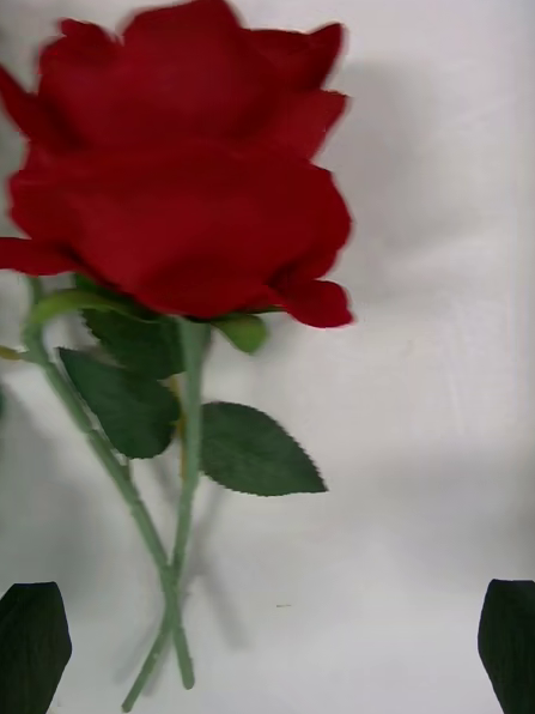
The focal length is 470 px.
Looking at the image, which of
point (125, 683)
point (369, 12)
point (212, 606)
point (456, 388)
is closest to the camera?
point (369, 12)

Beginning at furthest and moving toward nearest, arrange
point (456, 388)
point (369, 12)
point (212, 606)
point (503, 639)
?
point (212, 606) → point (456, 388) → point (369, 12) → point (503, 639)

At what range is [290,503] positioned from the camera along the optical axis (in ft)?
0.62

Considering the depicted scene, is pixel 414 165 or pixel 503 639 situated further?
pixel 414 165

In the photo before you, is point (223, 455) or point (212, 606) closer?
point (223, 455)

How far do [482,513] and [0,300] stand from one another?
20.0 cm

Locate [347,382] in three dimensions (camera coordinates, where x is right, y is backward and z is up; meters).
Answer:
(0.028, -0.166, -0.009)

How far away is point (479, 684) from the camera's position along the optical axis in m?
0.21

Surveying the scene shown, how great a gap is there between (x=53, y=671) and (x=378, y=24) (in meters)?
0.17

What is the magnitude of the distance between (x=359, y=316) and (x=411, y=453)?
0.06 meters

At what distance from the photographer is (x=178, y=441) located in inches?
7.36

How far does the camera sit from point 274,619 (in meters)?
0.22

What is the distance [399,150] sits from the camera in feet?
0.45

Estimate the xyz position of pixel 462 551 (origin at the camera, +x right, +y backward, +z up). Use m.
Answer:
(0.078, -0.187, -0.078)

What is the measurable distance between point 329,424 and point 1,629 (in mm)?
119

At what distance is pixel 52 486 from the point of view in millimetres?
206

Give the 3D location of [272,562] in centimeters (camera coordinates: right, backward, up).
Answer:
(0.2, -20.4, -9.0)

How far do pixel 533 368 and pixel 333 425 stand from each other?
0.228 feet

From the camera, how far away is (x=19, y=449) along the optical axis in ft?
0.66

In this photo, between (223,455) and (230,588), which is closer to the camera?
(223,455)

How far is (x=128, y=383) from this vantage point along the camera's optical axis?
169 millimetres

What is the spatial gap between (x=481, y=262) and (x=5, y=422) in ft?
0.63

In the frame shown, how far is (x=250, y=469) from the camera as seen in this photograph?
0.609 feet
